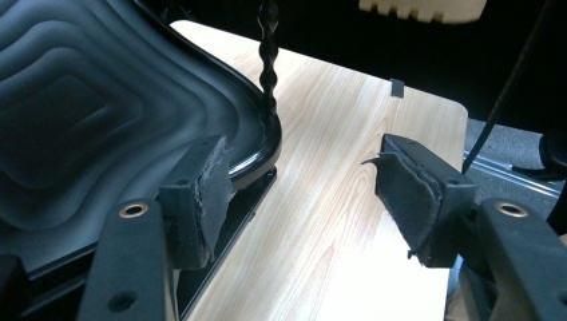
I'm checking: point x=102, y=179 further than 4 inches from the camera? Answer yes or no.
Answer: yes
Am I right that point x=28, y=225 is closer to the camera than point x=367, y=151, or not? Answer yes or no.
Answer: yes
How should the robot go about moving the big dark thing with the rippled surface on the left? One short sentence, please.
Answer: Grip it firmly by its raised rim and move it slowly, taking care not to knock the thin post beside it.
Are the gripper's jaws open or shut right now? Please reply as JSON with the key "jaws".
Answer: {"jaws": "open"}
What's the distance from my viewpoint to the black beaded post @ x=268, y=55? Spell it out.
Answer: nine inches
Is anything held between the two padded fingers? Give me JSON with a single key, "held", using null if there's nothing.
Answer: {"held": null}
how far is it the black beaded post @ x=268, y=55 to point x=36, y=217
Spell it out.
Answer: eight inches
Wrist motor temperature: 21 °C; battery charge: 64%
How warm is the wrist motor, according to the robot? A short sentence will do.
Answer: The wrist motor is at 21 °C.
